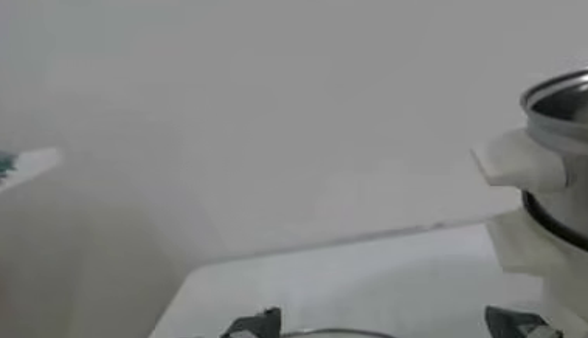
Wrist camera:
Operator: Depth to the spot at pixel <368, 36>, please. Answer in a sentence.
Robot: From the viewpoint of this photo, the spot at pixel <368, 36> is 63.9 cm away.
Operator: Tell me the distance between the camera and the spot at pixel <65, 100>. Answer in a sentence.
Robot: The estimated depth of the spot at pixel <65, 100> from the camera is 70.5 cm.
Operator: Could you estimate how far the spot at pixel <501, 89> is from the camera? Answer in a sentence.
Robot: The range from the camera to the spot at pixel <501, 89> is 63.8 cm.
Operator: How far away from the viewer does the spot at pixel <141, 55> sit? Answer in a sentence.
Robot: The spot at pixel <141, 55> has a depth from the camera of 67.8 cm.
